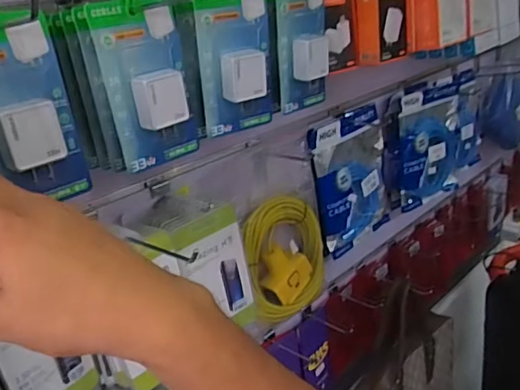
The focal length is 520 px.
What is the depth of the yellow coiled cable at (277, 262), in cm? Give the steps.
Edge pixels: (273, 196), (297, 312)
Actual span ~ 17.9 cm
Span in pixels = sqrt((297 - 273)**2 + (312 - 196)**2) = 118 px
Depth = focal length * actual span / span in pixels = 520 * 17.9 / 118 = 78.9 cm
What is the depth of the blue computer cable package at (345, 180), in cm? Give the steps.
Edge pixels: (323, 120), (345, 253)
Actual span ~ 22.6 cm
Span in pixels = sqrt((345 - 323)**2 + (253 - 120)**2) = 135 px
Depth = focal length * actual span / span in pixels = 520 * 22.6 / 135 = 87.1 cm
